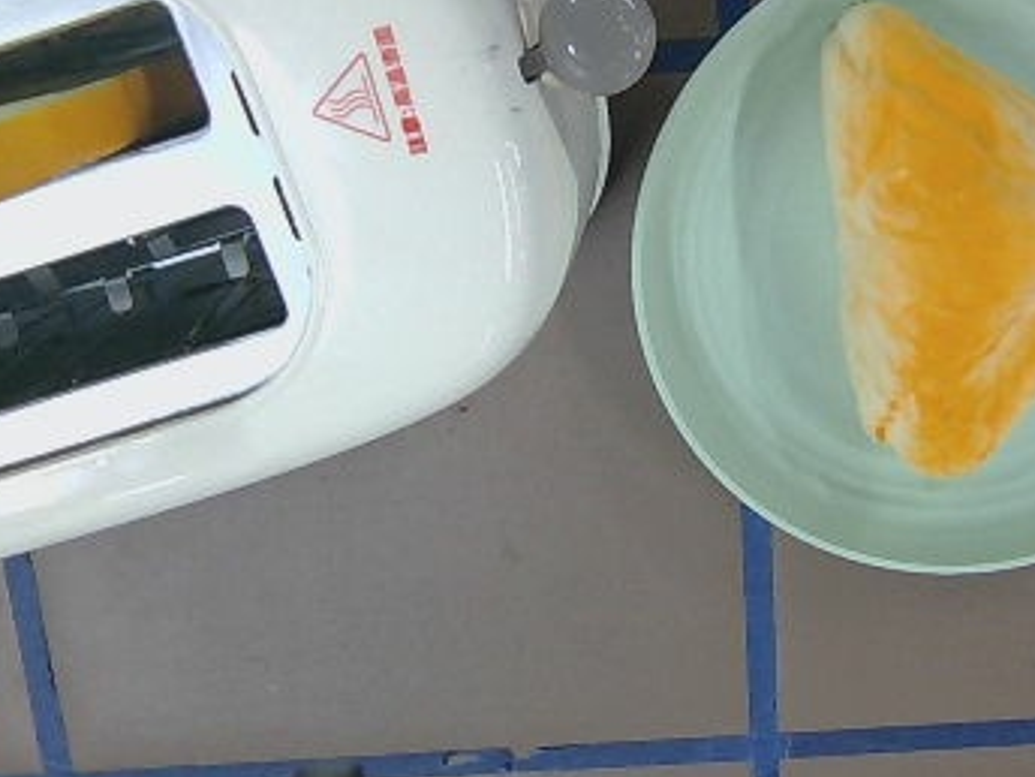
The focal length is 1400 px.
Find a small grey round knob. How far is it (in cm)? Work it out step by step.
Pixel: (597, 25)
Edge pixels: (540, 33), (654, 33)
Size in the image = 654 − 540 = 114 px
Real size ≈ 2.3 cm
Distance = focal length × real size ÷ size in the image = 1400 × 2.3 ÷ 114 = 28.2 cm
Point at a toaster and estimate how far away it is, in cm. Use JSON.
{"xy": [154, 164], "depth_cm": 27.2}
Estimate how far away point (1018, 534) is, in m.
0.438
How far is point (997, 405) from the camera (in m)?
0.413
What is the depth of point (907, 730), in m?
0.477
